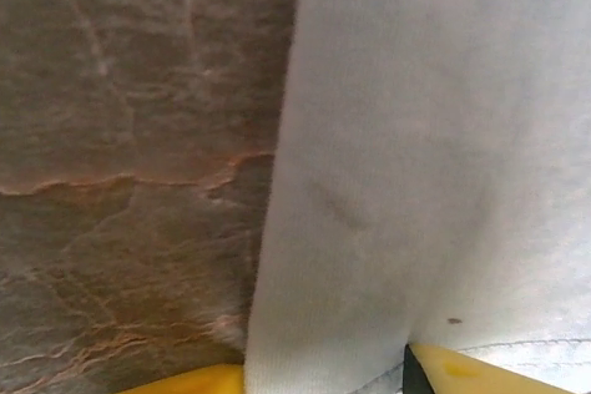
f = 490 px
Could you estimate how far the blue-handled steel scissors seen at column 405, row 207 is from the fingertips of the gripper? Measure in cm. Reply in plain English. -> I can't tell, because I don't see any blue-handled steel scissors.
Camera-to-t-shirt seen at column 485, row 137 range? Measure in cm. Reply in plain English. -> Somewhere near 6.9 cm.
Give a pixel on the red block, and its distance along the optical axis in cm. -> I don't see a red block.
